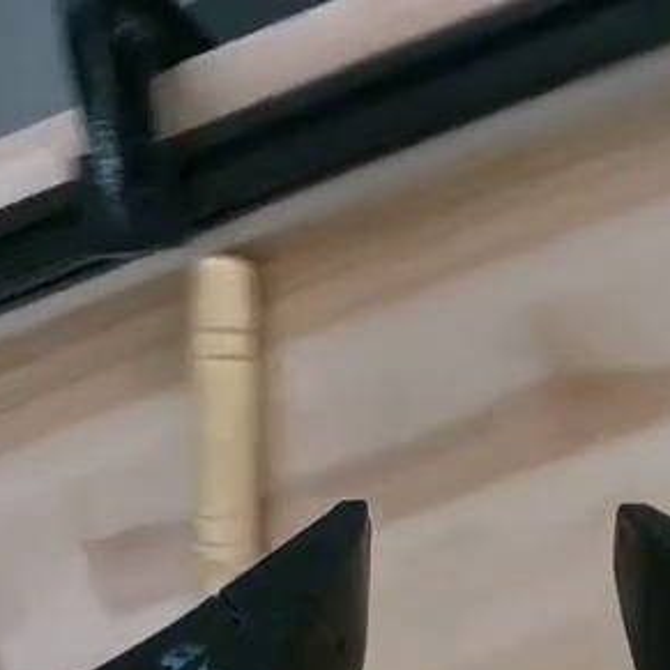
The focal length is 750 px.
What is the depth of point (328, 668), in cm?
8.0
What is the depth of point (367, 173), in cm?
20.8
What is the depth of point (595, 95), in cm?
20.4
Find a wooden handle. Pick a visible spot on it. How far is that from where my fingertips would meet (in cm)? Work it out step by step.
Where the fingertips would meet: pixel (492, 550), depth ≈ 11.0 cm
Wooden handle: pixel (226, 298), depth ≈ 20.1 cm
Ahead = object depth - fingertip depth = 20.1 - 11.0 = 9.1 cm
Right of the fingertips ≈ -6.3 cm
Down from the fingertips ≈ -5.2 cm
Straight-line distance = √(ahead² + right² + down²) = √(9.1² + (-6.3)² + (-5.2)²) = 12.2 cm
